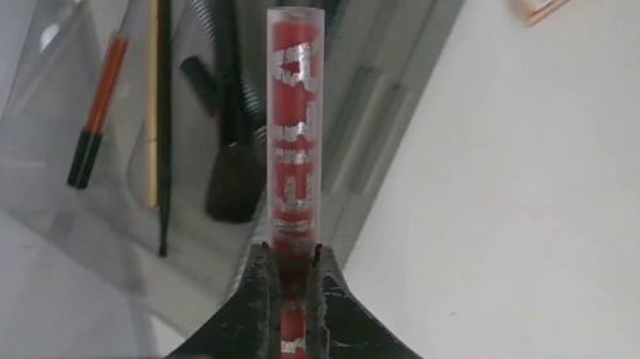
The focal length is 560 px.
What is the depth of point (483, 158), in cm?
36.9
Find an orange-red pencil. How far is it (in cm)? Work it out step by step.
Position in the image: (99, 109)
Edge pixels: (76, 188), (121, 33)
Size in the image = sqrt((121 - 76)^2 + (188 - 33)^2) = 161 px
Actual size: about 10.3 cm
Distance from the camera = focal length * actual size / size in the image = 560 * 10.3 / 161 = 35.8 cm
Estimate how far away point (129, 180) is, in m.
0.355
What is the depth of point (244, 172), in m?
0.287
